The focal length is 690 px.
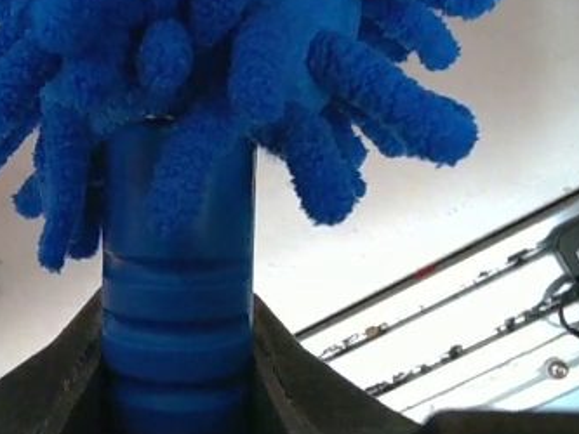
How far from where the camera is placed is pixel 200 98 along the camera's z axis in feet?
0.308

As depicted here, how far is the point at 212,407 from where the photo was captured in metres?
0.104

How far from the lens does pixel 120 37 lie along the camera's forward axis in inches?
3.50

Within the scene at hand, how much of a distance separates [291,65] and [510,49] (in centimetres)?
34.3

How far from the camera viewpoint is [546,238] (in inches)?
15.71

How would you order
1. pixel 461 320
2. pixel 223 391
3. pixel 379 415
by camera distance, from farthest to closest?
1. pixel 461 320
2. pixel 223 391
3. pixel 379 415

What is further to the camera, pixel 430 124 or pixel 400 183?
pixel 400 183

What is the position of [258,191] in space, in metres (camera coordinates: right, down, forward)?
(-0.019, -0.015, 0.408)

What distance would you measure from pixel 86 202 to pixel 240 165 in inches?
0.97

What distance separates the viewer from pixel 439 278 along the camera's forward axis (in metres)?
0.402

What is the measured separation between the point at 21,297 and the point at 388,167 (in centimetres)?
23.8

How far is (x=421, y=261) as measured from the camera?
0.402 m

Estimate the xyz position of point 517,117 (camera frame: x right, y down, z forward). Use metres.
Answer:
(0.125, -0.056, 0.402)

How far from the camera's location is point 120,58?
0.089 metres

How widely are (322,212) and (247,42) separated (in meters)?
0.025

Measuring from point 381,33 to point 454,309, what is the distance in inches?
12.27

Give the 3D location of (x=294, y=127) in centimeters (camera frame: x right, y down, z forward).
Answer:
(0.0, -1.2, 9.4)

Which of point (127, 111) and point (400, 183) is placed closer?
point (127, 111)

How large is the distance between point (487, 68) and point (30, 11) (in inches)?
13.79

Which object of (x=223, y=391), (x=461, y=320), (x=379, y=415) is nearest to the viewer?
(x=379, y=415)

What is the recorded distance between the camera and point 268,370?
99 mm

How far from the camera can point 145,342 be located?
102mm
